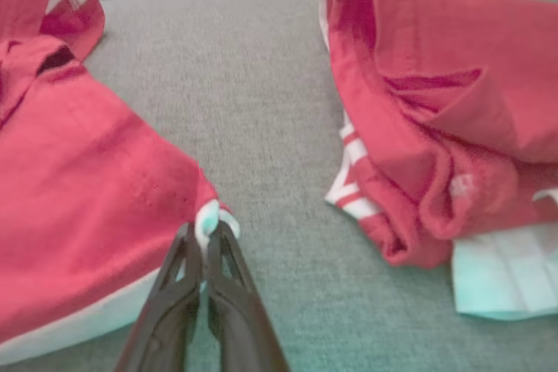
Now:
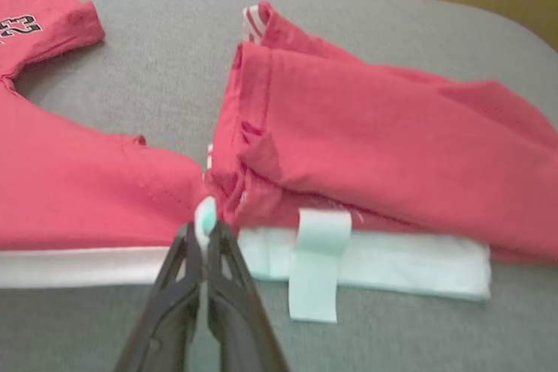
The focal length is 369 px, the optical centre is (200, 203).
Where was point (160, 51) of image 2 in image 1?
[207, 42]
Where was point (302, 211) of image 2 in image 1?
[553, 194]
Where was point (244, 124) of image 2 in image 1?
[399, 82]
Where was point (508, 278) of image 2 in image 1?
out of view
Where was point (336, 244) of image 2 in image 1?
out of view
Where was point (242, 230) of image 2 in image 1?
[458, 244]
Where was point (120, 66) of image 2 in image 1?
[163, 64]
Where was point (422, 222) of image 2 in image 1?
out of view
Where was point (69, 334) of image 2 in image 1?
out of view
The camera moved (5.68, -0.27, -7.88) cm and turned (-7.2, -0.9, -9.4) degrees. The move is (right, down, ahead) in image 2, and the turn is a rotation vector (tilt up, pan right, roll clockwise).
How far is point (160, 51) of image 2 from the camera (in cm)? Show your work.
Match in image 1: (207, 42)
Lens distortion: small
Corrected for the turn = (207, 42) rotated by (7.2, 0.9, 9.4) degrees = (245, -13)
Parallax in x = 245 - 160 = 85 px
Pixels from centre = 245 - 200 = 45 px
Depth = (focal length * move right - pixels from centre * move ahead) / parallax = (369 * 5.68 - 45 * (-7.88)) / 85 = (2095.92 - (-354.6)) / 85 = 2450.52 / 85 = 28.8 cm
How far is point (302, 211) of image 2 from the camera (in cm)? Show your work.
Match in image 1: (553, 194)
Lens distortion: too large to triangulate
Depth by eye ~ 18.5 cm
